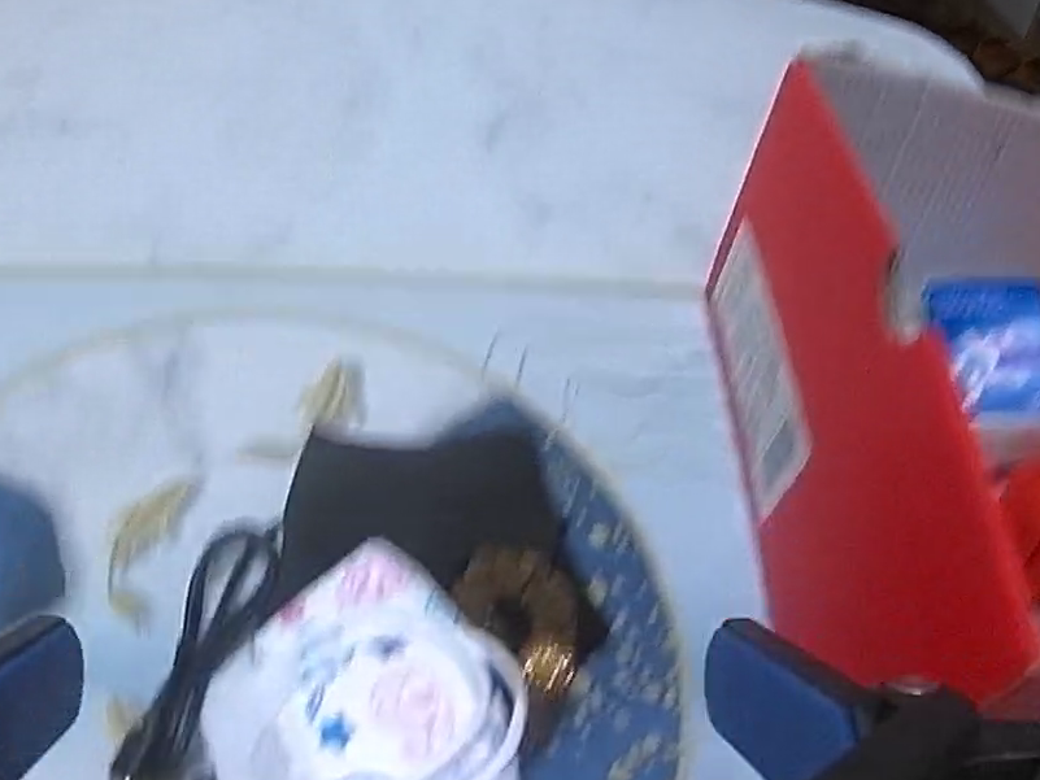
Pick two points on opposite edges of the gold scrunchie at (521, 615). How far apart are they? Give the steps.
Real span ≈ 4.3 cm
Edges: (486, 548), (570, 689)
Span in pixels = √((570 - 486)² + (689 - 548)²) = 164 px
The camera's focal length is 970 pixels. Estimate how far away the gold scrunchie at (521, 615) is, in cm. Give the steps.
Distance = focal length · real span / span in pixels = 970 · 4.3 / 164 = 25.4 cm
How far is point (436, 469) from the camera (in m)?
0.280
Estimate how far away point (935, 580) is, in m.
0.184
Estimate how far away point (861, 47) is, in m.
0.509
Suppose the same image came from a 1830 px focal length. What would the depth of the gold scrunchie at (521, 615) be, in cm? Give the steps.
Distance = focal length · real span / span in pixels = 1830 · 4.3 / 164 = 48.0 cm
